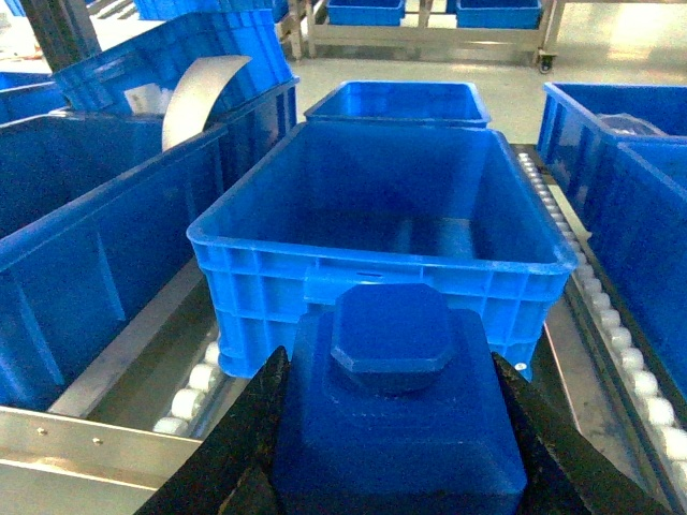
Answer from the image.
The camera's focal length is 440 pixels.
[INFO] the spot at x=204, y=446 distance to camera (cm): 7
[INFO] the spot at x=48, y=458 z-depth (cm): 41
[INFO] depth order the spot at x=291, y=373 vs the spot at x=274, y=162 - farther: spot at x=274, y=162
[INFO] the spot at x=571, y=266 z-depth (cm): 32
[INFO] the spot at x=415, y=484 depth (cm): 7
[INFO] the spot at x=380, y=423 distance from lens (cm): 7
